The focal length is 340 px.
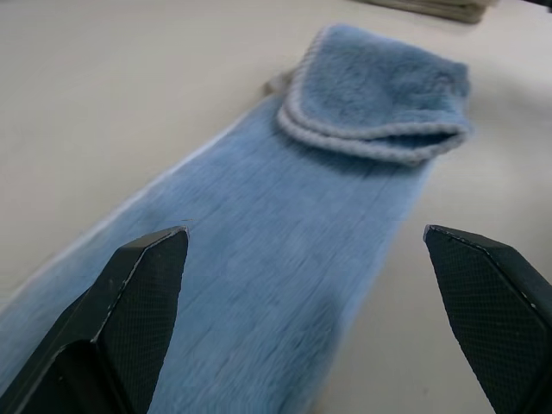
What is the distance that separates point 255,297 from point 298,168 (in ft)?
0.27

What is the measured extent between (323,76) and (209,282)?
161 millimetres

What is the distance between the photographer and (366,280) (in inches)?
5.62

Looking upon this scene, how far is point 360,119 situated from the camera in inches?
8.16

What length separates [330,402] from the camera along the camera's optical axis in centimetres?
10.8

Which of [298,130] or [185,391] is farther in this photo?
[298,130]

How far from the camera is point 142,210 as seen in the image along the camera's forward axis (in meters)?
0.16

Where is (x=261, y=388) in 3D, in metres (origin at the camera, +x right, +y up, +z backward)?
(-0.005, -0.058, -0.109)

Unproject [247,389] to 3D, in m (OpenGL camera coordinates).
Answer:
(-0.009, -0.058, -0.108)

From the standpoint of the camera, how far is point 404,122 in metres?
0.20

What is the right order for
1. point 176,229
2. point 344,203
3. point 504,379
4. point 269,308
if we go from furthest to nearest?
point 344,203
point 269,308
point 176,229
point 504,379

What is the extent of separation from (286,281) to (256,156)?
0.268ft

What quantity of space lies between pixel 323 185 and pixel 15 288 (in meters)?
0.14

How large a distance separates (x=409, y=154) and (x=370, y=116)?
37mm

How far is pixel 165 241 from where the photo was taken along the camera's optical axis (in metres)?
0.08

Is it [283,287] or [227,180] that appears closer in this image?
[283,287]

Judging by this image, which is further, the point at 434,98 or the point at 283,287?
the point at 434,98

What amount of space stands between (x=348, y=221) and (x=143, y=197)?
0.10 meters

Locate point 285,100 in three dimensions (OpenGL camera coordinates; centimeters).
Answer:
(0.6, 7.2, -22.6)

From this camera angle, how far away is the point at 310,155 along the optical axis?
0.19 m

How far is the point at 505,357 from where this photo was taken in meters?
0.07

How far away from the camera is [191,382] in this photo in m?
0.11

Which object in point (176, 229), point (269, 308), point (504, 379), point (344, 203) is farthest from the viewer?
point (344, 203)
